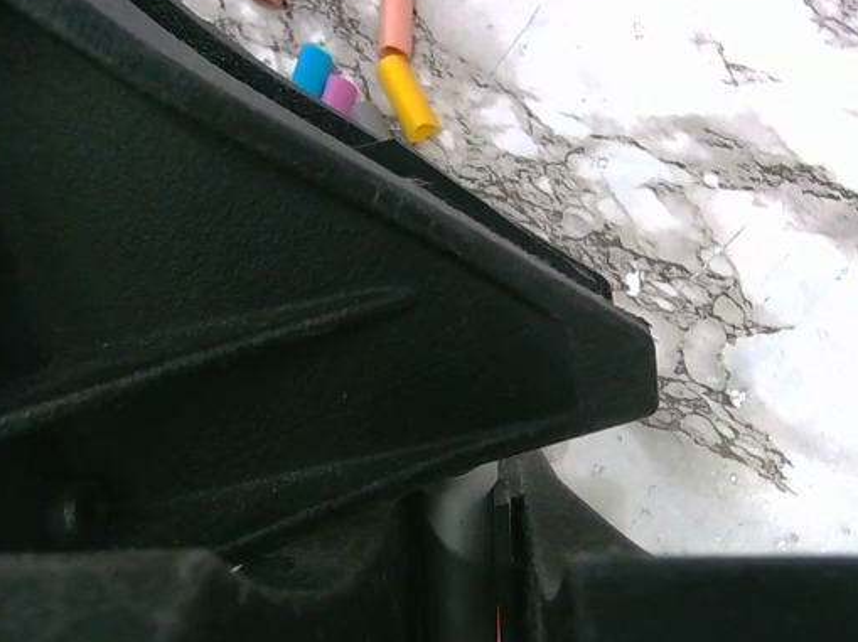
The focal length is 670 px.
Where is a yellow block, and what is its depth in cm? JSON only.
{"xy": [418, 122], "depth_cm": 24.1}
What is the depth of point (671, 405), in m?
0.240
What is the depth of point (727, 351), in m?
0.238
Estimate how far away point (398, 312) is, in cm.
7.7
